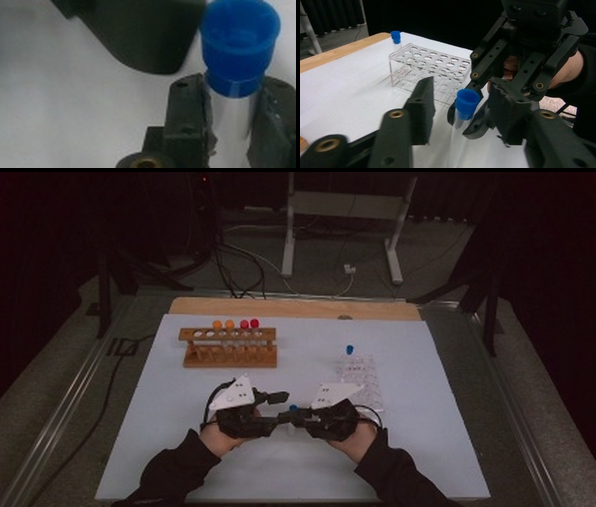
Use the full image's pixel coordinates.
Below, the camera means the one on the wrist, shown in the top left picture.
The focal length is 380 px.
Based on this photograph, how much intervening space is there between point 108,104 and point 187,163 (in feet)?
0.556

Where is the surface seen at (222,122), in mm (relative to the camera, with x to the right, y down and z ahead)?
(19, 9, 92)

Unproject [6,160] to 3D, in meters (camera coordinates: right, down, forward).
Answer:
(-0.082, 0.045, 0.230)

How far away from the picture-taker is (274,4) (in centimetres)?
27.8

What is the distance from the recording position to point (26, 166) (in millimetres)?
226

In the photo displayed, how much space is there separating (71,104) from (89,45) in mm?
50

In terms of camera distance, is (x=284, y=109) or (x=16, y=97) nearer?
(x=284, y=109)

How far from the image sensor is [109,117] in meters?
0.238

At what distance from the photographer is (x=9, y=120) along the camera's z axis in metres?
0.247

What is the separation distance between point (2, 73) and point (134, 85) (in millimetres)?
93

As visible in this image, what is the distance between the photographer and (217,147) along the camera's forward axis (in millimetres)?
96

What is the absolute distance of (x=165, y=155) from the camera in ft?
0.254

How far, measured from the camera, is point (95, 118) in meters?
0.239

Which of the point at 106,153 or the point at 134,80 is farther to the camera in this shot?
the point at 134,80

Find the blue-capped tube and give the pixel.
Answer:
(239, 44)

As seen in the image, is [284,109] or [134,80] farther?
[134,80]

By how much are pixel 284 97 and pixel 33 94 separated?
0.199 meters

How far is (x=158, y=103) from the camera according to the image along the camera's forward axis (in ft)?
0.785
